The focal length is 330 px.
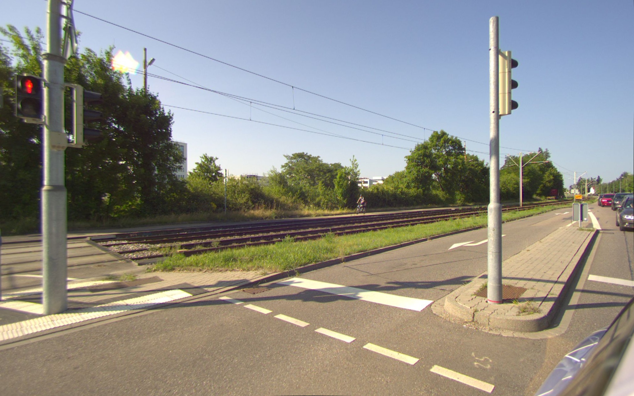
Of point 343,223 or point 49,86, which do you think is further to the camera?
point 343,223

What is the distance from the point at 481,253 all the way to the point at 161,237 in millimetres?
12505

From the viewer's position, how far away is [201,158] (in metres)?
43.6

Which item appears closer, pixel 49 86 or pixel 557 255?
pixel 49 86

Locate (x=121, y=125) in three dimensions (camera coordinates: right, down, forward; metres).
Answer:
(-11.27, -3.91, 19.32)

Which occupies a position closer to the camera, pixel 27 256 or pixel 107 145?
pixel 27 256

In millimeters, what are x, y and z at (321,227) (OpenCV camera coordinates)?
(507, 1808, 18549)

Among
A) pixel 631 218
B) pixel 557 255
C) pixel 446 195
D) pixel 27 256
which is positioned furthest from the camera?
pixel 446 195

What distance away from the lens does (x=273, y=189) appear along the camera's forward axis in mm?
32747

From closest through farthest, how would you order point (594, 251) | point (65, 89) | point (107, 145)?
point (65, 89) → point (594, 251) → point (107, 145)

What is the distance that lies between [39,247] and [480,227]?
706 inches

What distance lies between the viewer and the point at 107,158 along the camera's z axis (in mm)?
19116

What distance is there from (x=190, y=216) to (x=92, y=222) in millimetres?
5705

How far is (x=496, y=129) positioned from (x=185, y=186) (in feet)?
75.5

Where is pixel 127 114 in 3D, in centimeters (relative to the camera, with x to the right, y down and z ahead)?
(-1042, -431, 1849)

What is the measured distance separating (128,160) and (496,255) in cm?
2003

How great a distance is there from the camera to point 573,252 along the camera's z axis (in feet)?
25.0

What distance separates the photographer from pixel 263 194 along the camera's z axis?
28406mm

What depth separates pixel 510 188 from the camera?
7542 cm

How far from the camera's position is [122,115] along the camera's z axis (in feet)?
62.6

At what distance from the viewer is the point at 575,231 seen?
467 inches

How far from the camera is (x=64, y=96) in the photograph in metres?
4.72

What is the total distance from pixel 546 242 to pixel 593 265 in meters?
2.67
